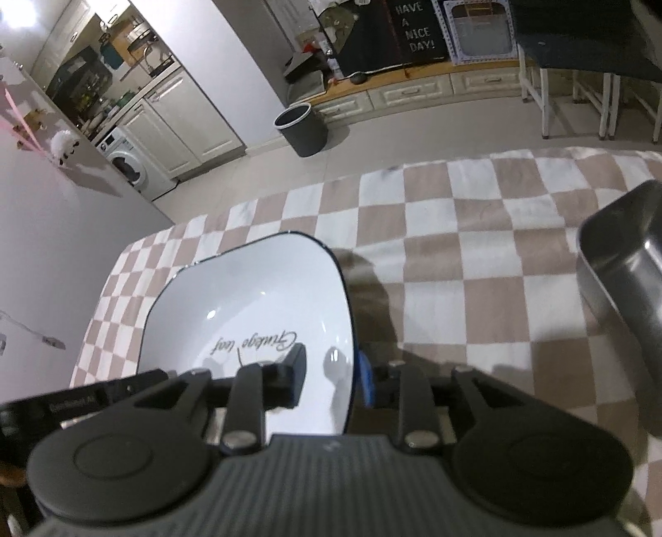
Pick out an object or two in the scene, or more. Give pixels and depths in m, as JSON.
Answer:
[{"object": "washing machine", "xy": [126, 163], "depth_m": 2.067}]

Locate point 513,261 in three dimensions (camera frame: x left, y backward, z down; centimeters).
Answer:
(-11.4, -17.0, -1.2)

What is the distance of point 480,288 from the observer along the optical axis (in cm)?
17.2

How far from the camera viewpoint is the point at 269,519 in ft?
0.122

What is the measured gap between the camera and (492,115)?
4.167 feet

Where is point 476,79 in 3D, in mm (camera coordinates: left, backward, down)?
(-767, -1249, -1076)

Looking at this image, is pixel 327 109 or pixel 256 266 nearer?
pixel 256 266

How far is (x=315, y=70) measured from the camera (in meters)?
1.618

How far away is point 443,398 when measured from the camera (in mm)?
82

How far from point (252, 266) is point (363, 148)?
4.962ft

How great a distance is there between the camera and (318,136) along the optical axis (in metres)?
1.635

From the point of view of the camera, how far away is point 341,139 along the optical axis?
65.02 inches

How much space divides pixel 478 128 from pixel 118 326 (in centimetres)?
159.9

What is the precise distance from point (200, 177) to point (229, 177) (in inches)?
17.28

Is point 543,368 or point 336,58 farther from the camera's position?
point 336,58

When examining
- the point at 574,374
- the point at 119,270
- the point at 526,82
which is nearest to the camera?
the point at 574,374

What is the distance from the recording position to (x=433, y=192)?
0.223 m

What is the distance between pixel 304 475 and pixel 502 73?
71.99 inches
